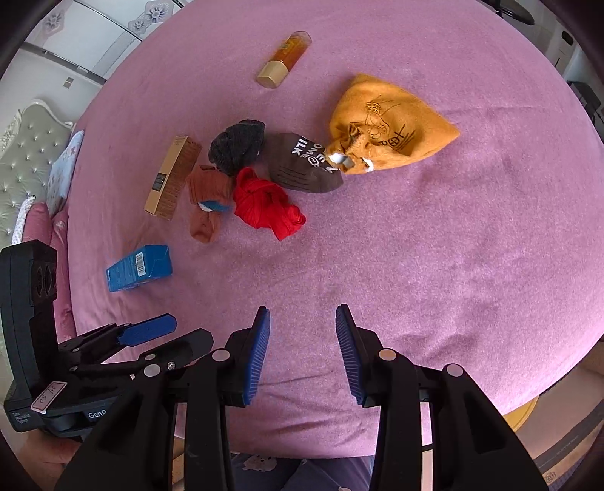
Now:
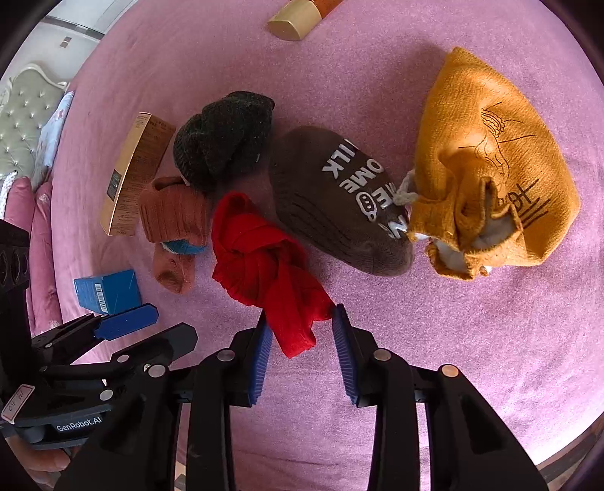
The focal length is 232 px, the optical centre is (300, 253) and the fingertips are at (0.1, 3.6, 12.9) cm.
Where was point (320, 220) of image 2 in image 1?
[292, 174]
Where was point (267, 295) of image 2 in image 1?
[266, 211]
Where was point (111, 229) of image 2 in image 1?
[156, 210]
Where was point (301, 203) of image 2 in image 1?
[282, 169]
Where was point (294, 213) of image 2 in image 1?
[279, 174]
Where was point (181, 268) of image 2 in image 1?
[211, 222]
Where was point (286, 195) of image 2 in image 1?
[275, 167]
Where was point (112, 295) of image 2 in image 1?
[151, 261]
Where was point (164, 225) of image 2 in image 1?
[205, 190]
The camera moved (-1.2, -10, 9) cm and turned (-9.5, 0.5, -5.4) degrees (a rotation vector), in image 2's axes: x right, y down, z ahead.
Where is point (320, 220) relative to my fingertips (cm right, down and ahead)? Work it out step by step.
In image 1: (292, 174)
Lens distortion: too large to triangulate
Depth by eye ~ 12.0 cm
Right of the camera = (x - centre x) * depth / focal length = (320 - 300) * 12.0 / 232 = 1.0 cm
Down from the camera = (y - centre y) * depth / focal length = (220 - 253) * 12.0 / 232 = -1.7 cm
From the fingertips = (right, down, depth) - fingertips = (1.0, -1.7, 12.0) - (0.1, 3.6, 12.9) = (0.9, -5.3, -0.9) cm
Is that point where the fingertips would close? no
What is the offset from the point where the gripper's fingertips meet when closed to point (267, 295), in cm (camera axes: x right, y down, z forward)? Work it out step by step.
In image 1: (266, 211)
Lens distortion: small
Without the rotation = (266, 211) rotated by (9.5, -0.5, 5.4) degrees = (268, 166)
Disparity in y = 166 - 295 = -129 px
Pixels from centre = 166 - 253 = -87 px
Depth = (focal length * move down - pixels from centre * move ahead) / disparity = (232 * (-10) - (-87) * 9) / (-129) = (-2320 - (-783)) / (-129) = -1537 / (-129) = 11.9 cm
Right of the camera = (x - centre x) * depth / focal length = (267 - 300) * 11.9 / 232 = -1.7 cm
Down from the camera = (y - centre y) * depth / focal length = (295 - 253) * 11.9 / 232 = 2.2 cm
From the fingertips = (right, down, depth) - fingertips = (-1.7, 2.2, 11.9) - (0.1, 3.6, 12.9) = (-1.8, -1.4, -1.0) cm
Is that point where the fingertips would close? maybe
